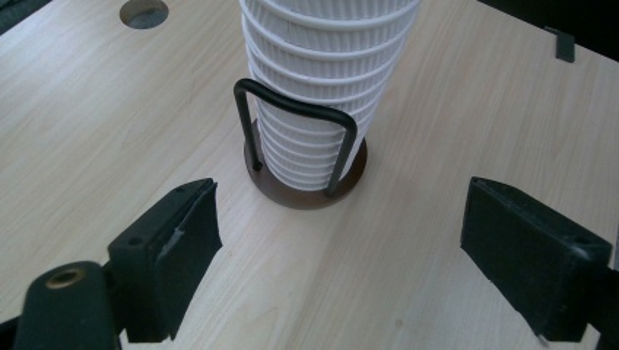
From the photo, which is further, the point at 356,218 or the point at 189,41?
the point at 189,41

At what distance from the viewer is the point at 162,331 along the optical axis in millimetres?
70

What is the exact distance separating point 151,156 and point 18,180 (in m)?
0.10

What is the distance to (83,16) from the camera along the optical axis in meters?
0.33

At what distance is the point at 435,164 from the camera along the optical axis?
11.75 inches

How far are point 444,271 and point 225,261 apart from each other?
177mm

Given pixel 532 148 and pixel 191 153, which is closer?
pixel 191 153

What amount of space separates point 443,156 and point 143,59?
1.012ft

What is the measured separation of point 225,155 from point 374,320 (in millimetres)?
182

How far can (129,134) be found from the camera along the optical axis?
0.28 metres

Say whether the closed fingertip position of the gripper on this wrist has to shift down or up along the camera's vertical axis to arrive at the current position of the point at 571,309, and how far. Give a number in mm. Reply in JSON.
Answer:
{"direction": "down", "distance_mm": 19}

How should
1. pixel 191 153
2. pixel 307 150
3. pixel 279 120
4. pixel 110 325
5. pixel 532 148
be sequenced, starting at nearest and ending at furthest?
pixel 110 325
pixel 279 120
pixel 307 150
pixel 191 153
pixel 532 148

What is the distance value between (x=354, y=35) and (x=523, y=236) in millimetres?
89

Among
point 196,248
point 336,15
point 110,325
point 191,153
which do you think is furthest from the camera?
point 191,153

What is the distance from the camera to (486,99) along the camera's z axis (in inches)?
13.19

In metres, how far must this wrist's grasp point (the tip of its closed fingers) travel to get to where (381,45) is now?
0.07

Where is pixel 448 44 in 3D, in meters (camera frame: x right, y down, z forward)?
(0.159, -0.150, 0.361)

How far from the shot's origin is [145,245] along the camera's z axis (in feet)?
0.21

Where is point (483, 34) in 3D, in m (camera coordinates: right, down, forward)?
(0.207, -0.168, 0.374)

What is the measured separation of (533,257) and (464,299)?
0.712ft

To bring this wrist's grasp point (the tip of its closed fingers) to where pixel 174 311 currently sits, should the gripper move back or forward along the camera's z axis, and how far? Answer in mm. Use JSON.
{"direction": "back", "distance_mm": 41}

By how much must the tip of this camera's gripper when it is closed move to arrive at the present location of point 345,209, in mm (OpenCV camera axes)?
(21, 22, 158)

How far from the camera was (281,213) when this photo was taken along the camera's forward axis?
0.27 meters

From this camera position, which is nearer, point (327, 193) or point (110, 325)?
point (110, 325)

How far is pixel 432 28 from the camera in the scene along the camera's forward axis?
0.37 metres

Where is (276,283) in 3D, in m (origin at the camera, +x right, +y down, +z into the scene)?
(-0.026, 0.083, 0.243)

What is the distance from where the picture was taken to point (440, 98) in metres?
0.33
